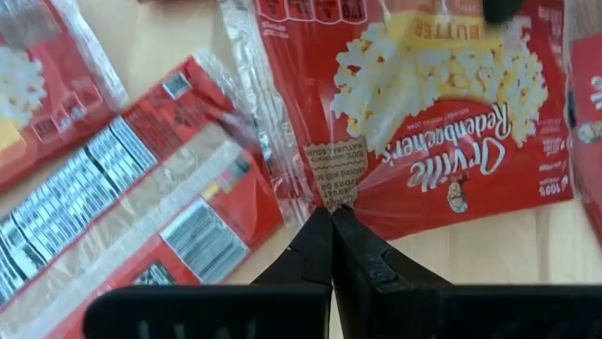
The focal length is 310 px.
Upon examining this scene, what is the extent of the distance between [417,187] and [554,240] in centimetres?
10.3

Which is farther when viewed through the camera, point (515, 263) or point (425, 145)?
point (515, 263)

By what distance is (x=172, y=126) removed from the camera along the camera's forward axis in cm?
16.4

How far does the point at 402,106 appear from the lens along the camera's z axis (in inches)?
4.56

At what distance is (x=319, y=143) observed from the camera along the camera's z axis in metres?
0.10

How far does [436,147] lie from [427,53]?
37 millimetres

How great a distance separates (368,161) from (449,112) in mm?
45

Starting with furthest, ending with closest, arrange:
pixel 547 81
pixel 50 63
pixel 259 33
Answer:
pixel 50 63
pixel 547 81
pixel 259 33

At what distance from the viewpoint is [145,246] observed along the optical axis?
0.15 m

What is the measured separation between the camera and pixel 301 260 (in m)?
0.07

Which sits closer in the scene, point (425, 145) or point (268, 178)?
point (425, 145)

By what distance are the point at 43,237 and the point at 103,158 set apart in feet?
0.16

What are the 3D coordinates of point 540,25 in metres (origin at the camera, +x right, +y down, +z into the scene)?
(0.110, -0.066, 0.141)

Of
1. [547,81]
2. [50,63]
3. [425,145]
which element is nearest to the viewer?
[425,145]

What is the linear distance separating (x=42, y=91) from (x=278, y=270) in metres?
0.18

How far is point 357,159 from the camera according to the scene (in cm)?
10.8

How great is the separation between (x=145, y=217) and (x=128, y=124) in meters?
0.05

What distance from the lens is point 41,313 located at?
0.489 feet

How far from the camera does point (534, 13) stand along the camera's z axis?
0.14 m

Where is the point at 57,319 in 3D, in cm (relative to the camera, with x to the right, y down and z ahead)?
(-11.8, 7.3, 14.8)

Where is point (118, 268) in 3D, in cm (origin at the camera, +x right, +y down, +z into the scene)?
(-9.0, 4.9, 15.1)

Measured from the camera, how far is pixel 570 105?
0.16m
